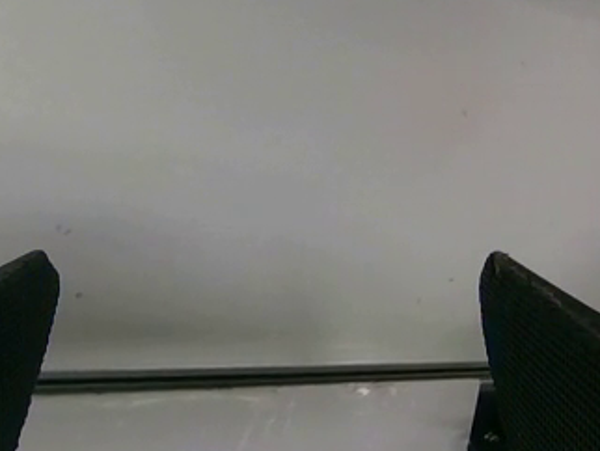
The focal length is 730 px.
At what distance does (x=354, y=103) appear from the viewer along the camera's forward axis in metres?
0.499

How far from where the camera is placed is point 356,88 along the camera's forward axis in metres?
0.498

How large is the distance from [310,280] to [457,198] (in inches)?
5.47

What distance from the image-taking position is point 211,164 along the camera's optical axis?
1.487ft

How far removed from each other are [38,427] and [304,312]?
0.183 m

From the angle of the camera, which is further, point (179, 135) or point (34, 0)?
point (179, 135)

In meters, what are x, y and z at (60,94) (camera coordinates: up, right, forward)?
(0.073, -0.132, 0.400)

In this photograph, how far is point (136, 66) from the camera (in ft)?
1.374

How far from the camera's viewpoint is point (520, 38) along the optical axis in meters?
0.568

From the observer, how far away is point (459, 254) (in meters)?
0.572

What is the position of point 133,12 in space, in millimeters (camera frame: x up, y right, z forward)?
(122, -96, 412)

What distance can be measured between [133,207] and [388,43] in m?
0.211

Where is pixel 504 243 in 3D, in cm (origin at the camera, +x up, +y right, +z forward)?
(-1.4, 16.5, 59.5)

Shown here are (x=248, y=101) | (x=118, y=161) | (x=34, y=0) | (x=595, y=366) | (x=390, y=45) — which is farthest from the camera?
(x=390, y=45)

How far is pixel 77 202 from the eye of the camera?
415mm

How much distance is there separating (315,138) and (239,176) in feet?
0.198

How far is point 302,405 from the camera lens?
51.5 cm

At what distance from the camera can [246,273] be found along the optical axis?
479 millimetres

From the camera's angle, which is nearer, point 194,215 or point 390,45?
point 194,215

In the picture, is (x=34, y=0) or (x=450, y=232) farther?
(x=450, y=232)

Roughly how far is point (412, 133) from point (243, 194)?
0.140 meters

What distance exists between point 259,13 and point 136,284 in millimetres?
183

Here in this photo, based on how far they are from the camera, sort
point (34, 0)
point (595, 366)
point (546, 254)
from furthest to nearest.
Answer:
point (546, 254) → point (34, 0) → point (595, 366)
